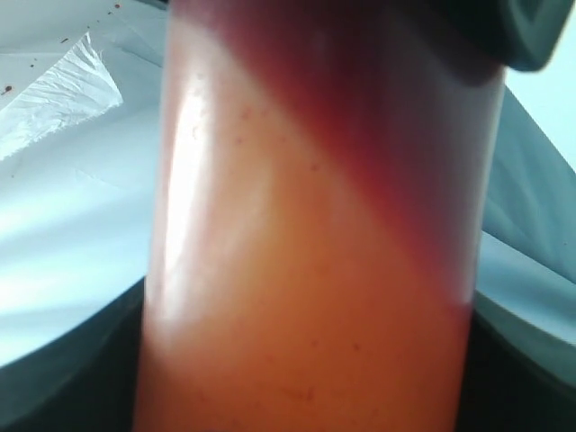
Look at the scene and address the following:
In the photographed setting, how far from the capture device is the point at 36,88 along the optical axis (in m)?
0.788

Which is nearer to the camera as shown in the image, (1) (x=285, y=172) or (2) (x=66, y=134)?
(1) (x=285, y=172)

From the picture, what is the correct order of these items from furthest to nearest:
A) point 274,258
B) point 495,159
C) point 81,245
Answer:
point 495,159
point 81,245
point 274,258

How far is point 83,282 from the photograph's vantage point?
2.490 ft

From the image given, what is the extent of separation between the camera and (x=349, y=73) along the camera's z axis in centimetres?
7.7

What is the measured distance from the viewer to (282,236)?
0.254 ft

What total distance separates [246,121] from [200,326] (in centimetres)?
3.9

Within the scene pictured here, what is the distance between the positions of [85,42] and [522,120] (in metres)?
0.859

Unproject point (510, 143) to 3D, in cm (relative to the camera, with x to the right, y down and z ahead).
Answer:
(45.1, -10.5, 90.2)

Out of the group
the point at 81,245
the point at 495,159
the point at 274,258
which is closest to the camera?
the point at 274,258

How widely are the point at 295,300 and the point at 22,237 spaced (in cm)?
82.2

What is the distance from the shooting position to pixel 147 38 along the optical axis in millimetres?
842

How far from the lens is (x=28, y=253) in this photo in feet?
2.488

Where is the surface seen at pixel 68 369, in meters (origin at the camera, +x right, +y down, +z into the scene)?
(-0.038, 0.030, 0.078)

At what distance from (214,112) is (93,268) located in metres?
0.767

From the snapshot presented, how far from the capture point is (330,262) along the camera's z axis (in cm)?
7.7

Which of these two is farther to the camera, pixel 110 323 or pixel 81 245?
pixel 81 245

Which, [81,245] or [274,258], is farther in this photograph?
[81,245]

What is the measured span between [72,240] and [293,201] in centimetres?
78.9

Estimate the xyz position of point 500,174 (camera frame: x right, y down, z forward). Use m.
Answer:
(0.424, -0.042, 0.886)

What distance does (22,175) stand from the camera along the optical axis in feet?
2.551

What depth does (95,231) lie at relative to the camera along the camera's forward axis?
0.776 meters

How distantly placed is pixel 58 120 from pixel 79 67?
10.1 cm
